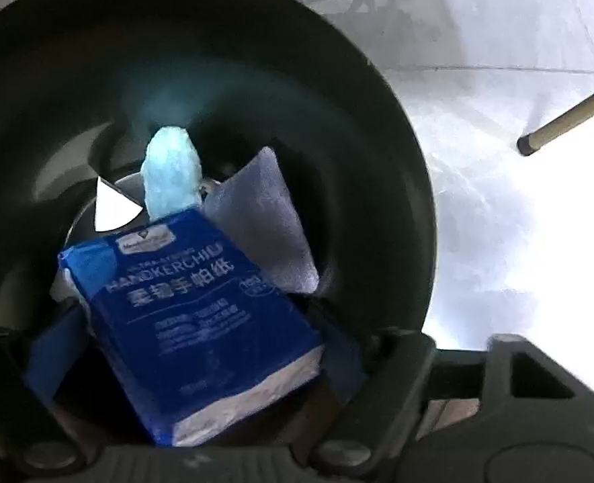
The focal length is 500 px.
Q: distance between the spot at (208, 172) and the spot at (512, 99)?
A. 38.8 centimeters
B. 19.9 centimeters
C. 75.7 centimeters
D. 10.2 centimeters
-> A.
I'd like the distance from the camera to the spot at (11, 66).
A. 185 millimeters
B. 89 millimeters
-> A.
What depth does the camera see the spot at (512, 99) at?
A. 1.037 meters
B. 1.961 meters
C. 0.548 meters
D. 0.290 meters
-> C.
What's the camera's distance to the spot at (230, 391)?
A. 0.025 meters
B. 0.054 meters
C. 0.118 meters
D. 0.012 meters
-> C.
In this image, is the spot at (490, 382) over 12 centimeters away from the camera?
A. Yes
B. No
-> B.
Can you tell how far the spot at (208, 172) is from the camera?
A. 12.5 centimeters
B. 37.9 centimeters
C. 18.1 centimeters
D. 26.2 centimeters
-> B.
